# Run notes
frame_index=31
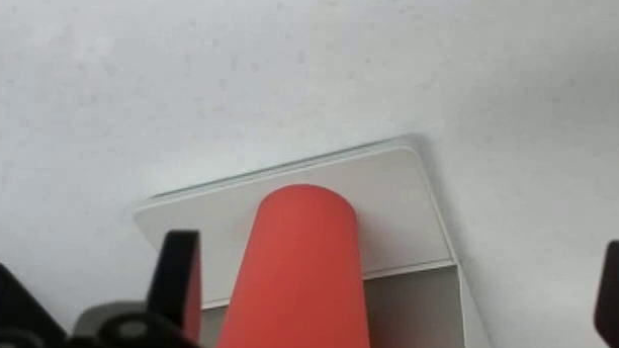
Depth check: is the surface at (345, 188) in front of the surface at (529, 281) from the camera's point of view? Yes.
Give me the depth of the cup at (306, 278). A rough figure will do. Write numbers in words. Thirty-six centimetres.
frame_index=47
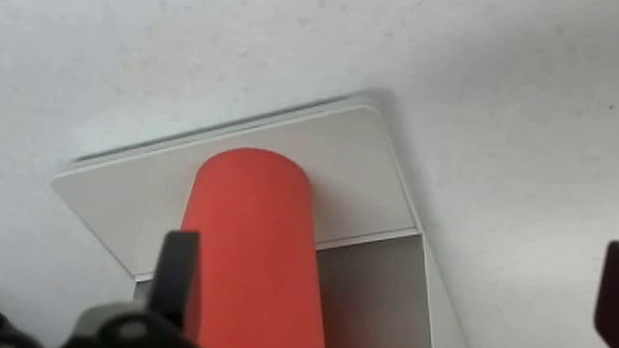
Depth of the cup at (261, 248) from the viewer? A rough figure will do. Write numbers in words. Thirty-two centimetres.
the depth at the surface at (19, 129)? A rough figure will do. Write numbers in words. Thirty-nine centimetres.
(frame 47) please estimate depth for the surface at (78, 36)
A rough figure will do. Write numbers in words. Thirty-four centimetres.
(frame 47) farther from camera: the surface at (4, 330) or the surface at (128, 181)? The surface at (4, 330).
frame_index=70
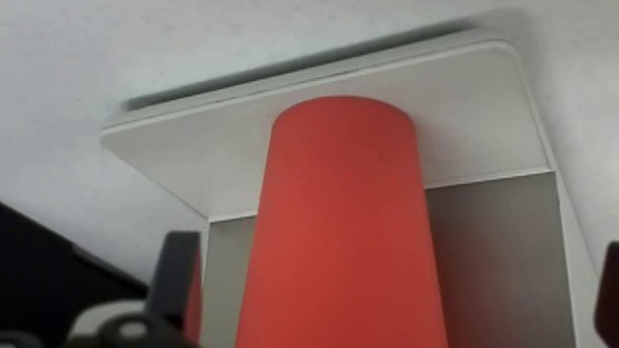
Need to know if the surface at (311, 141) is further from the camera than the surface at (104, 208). No.
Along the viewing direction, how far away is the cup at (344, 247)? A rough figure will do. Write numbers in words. Twenty-five centimetres.
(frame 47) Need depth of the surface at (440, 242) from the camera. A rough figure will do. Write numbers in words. Forty-four centimetres.
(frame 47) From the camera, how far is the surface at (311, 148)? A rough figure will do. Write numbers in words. Thirty-six centimetres.
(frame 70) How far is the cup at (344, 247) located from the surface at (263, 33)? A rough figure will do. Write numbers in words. Nine centimetres.
